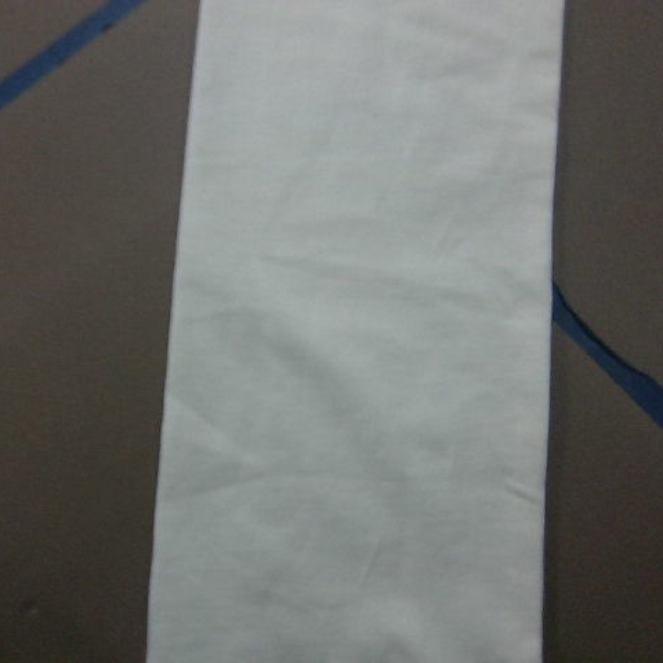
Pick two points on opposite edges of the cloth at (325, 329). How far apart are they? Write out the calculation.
Physical span ≈ 12.4 cm
Edge pixels: (171, 325), (548, 337)
Span in pixels = √((548 − 171)² + (337 − 325)²) = 377 px
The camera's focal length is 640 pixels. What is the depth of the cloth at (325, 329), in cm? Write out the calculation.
Depth = focal length × physical span / span in pixels = 640 × 12.4 / 377 = 21.1 cm
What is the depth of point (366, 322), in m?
0.217
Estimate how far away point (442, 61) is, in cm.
22.7
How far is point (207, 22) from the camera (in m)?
0.227
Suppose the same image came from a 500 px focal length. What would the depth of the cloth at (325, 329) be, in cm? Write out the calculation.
Depth = focal length × physical span / span in pixels = 500 × 12.4 / 377 = 16.4 cm
